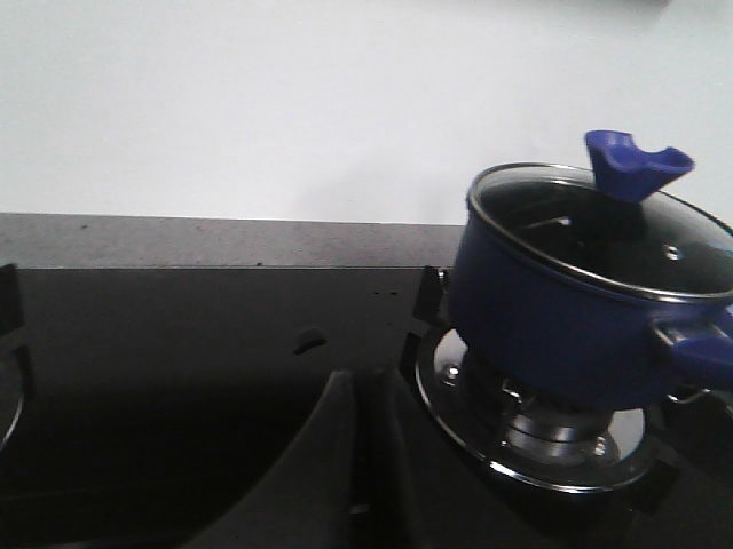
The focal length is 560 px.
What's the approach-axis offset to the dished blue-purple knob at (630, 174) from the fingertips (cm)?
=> Only counting the approach direction, the dished blue-purple knob at (630, 174) is forward of the fingertip plane by 20.9 centimeters.
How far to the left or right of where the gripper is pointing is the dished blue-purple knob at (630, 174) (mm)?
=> The sideways correction needed to align the end effector with the dished blue-purple knob at (630, 174) is 148 millimeters to the right.
